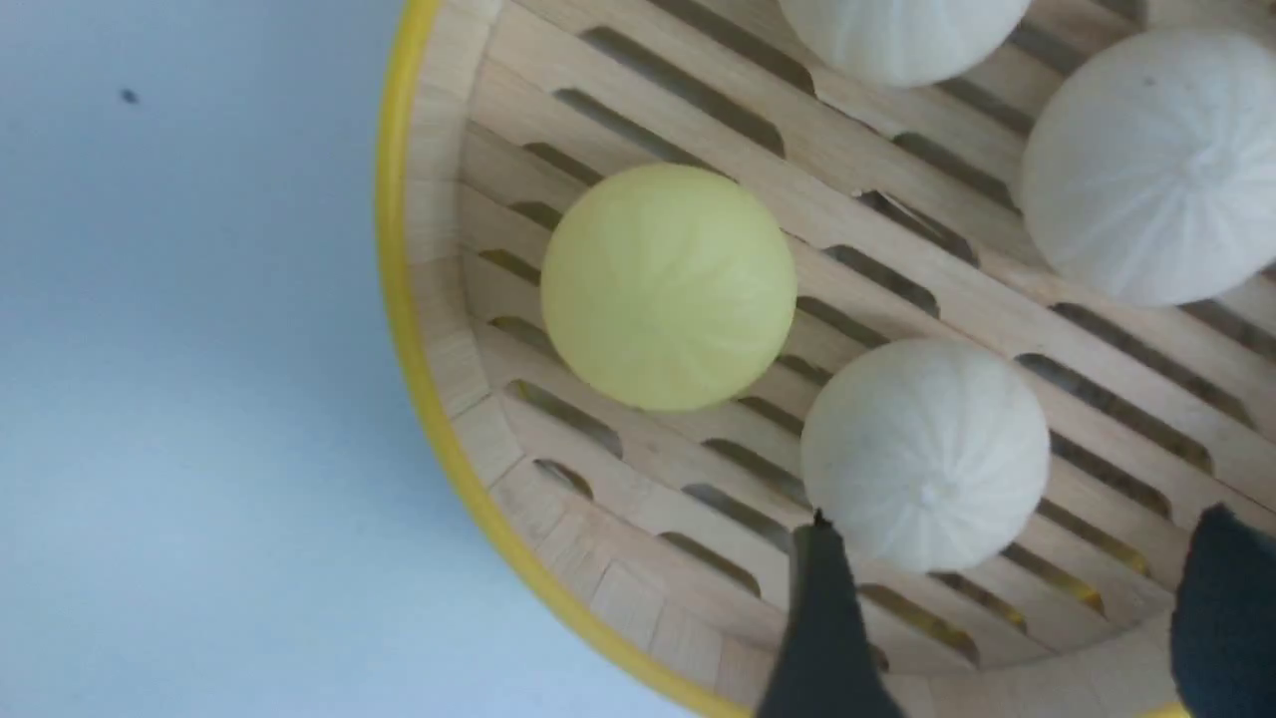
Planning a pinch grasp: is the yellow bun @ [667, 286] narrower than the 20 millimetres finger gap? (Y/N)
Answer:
N
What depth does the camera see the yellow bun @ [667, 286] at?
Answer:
184 millimetres
